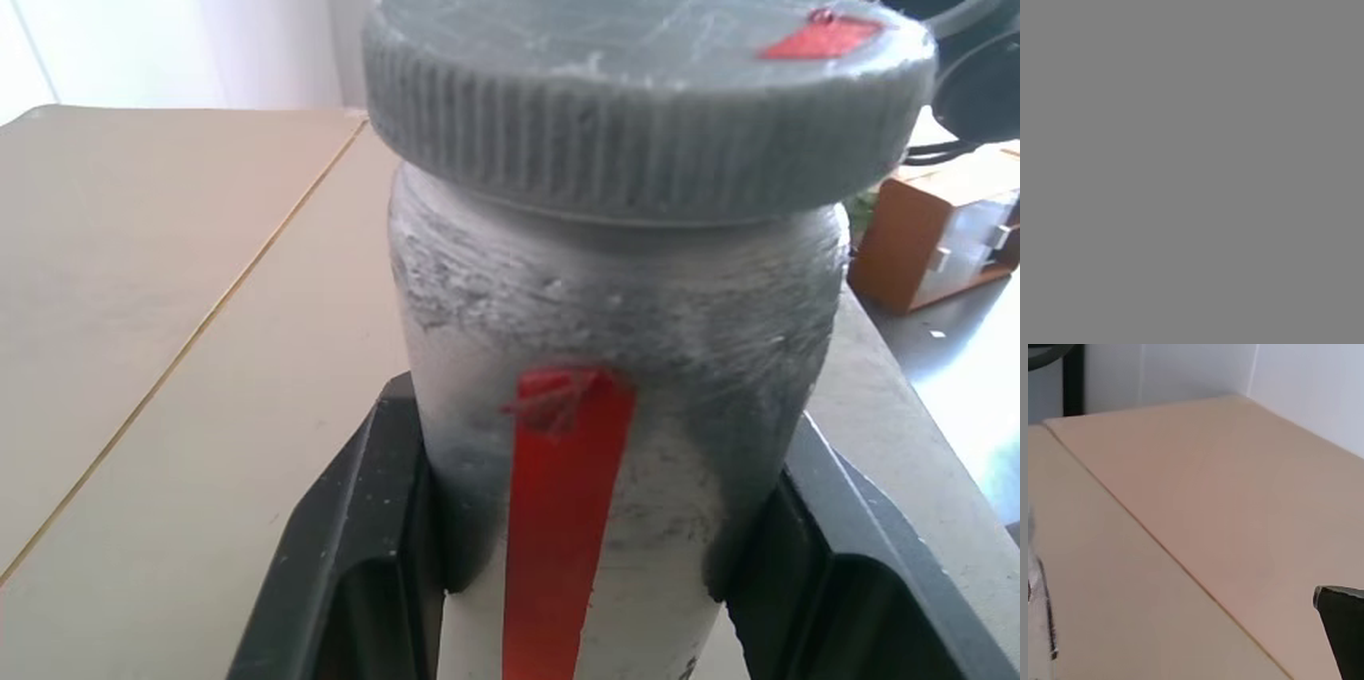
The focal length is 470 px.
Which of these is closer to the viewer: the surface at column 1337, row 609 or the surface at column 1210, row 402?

surface at column 1337, row 609

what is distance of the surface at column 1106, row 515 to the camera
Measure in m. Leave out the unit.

0.513

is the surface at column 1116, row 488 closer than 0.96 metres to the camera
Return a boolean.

true

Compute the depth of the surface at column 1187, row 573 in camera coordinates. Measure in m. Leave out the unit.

0.441

